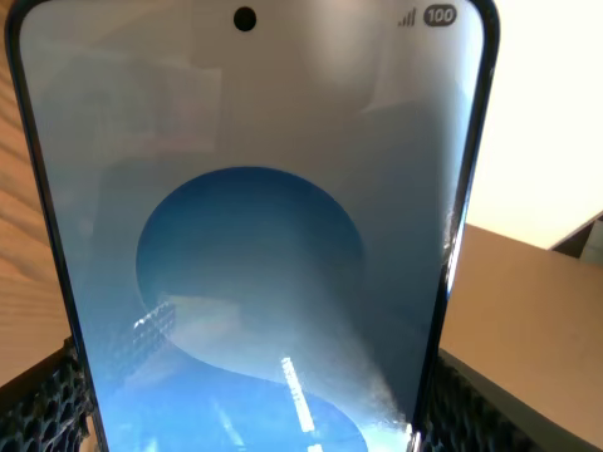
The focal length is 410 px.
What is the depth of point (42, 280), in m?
0.24
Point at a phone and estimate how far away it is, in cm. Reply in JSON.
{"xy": [251, 127], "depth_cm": 6.7}
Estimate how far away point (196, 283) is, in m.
0.08
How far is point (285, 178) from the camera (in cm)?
7.1
